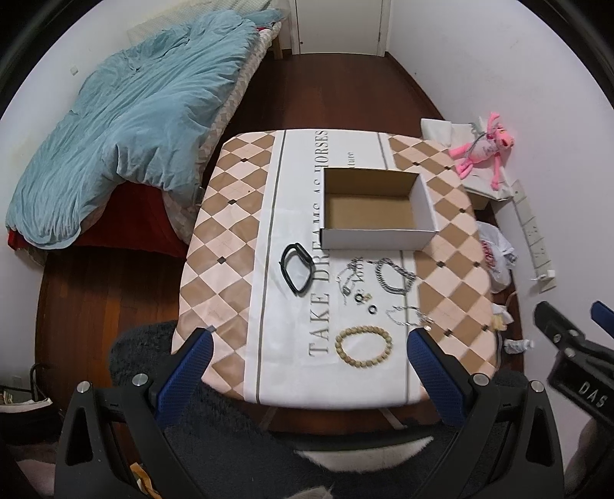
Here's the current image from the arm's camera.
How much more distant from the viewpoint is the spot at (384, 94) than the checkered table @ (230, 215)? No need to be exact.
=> roughly 89 centimetres
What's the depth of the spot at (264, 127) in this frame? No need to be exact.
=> roughly 119 centimetres
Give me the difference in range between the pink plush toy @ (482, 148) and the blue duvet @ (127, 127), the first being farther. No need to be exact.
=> roughly 35 centimetres
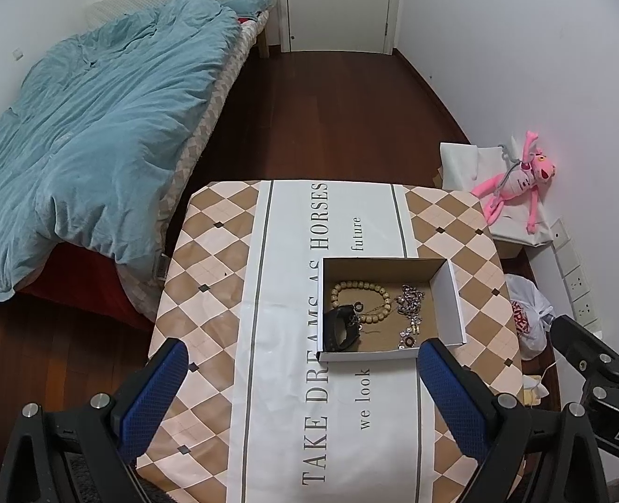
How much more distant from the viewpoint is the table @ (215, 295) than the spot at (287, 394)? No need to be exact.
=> roughly 7 centimetres
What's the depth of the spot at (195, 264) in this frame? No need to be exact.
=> roughly 44 centimetres
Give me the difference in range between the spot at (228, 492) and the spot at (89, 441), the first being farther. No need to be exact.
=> roughly 22 centimetres
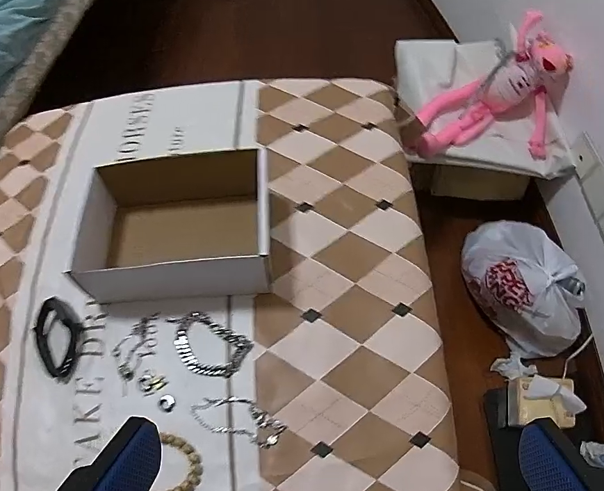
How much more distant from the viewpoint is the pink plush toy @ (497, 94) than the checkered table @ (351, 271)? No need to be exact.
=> roughly 43 centimetres
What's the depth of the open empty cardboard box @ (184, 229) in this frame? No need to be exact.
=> roughly 44 centimetres
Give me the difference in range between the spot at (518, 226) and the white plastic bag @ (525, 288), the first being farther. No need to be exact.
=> roughly 15 centimetres
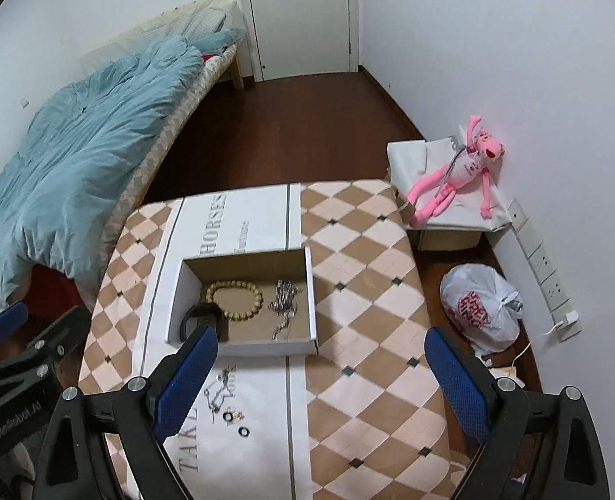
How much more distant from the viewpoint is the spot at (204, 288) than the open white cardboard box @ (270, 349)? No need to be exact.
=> roughly 10 centimetres
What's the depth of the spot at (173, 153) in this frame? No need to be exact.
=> roughly 148 centimetres
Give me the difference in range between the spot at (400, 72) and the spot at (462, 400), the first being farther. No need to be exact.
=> roughly 120 centimetres
